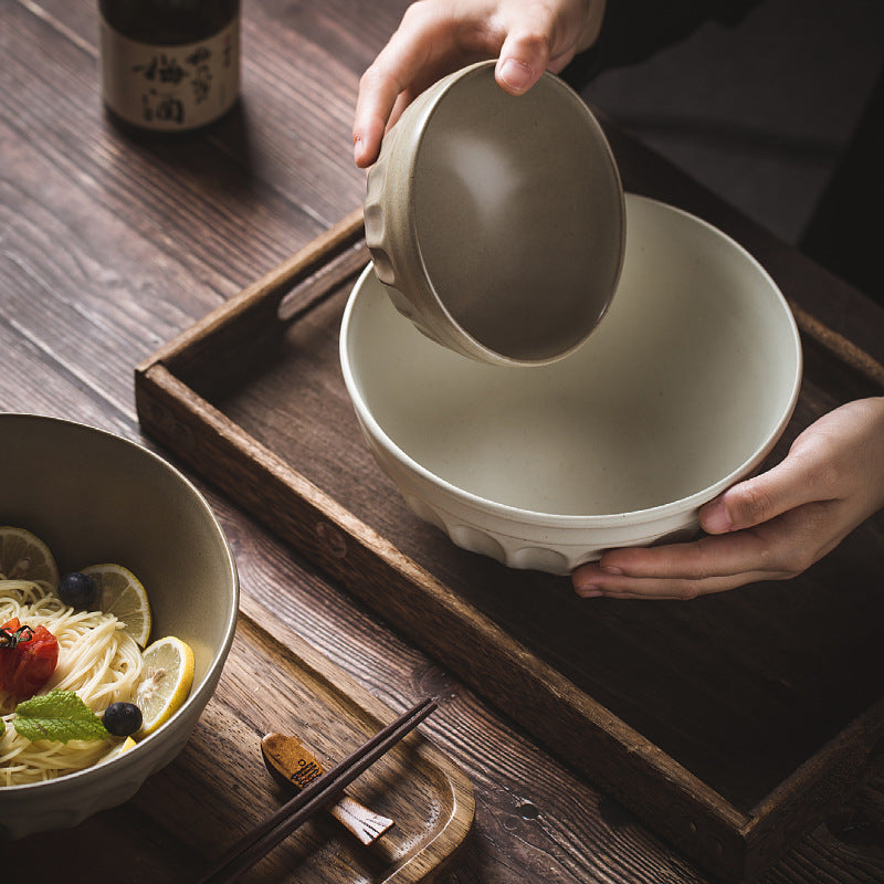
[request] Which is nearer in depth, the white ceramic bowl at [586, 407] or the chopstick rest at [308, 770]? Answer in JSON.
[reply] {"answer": "chopstick rest"}
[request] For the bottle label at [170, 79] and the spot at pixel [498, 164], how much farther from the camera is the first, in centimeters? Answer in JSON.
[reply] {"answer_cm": 13.4}
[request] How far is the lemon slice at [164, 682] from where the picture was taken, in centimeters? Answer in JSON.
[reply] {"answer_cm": 73.0}
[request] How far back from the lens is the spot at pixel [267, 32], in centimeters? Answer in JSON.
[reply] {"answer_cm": 108.8}
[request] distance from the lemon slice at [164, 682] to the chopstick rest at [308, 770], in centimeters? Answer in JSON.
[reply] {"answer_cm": 7.5}
